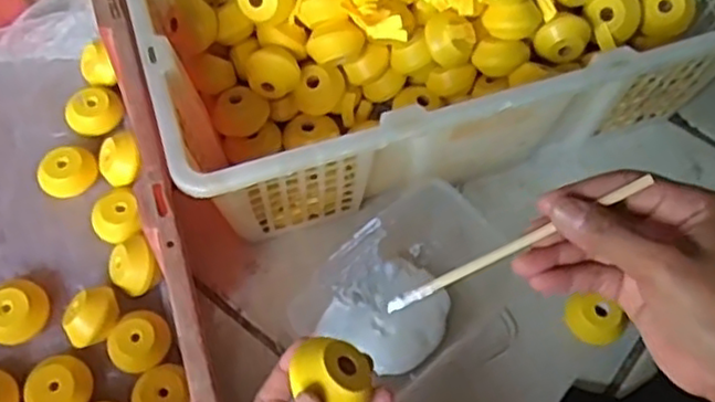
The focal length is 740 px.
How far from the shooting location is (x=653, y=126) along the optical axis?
0.68 meters

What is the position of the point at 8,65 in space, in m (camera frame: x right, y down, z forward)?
(-0.337, -0.131, 0.709)

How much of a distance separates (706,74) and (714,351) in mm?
365

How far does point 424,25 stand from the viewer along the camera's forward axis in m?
0.62

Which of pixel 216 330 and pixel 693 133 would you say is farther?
pixel 693 133

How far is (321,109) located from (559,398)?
1.024 feet

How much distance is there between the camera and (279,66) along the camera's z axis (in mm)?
609

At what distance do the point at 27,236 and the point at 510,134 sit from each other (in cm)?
41.1

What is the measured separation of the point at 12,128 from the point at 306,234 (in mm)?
285

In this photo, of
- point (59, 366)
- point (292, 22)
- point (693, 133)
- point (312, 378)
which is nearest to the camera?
point (312, 378)

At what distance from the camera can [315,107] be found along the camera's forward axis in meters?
0.65

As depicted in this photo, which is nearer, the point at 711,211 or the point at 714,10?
the point at 711,211

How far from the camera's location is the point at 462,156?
0.59 meters

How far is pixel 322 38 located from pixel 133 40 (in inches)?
6.46

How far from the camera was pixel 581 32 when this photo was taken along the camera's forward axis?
612mm

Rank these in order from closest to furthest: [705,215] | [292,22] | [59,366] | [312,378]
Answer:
[705,215]
[312,378]
[59,366]
[292,22]

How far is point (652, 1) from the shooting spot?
62.7 centimetres

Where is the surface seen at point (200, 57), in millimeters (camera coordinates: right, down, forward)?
(-132, -121, 619)

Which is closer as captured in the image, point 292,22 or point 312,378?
point 312,378

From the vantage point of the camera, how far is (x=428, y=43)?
606mm

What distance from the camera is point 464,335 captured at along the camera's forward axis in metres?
0.60

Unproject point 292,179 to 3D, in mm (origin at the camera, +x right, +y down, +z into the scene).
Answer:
(-48, -16, 545)

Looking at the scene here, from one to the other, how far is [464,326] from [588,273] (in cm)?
24.0
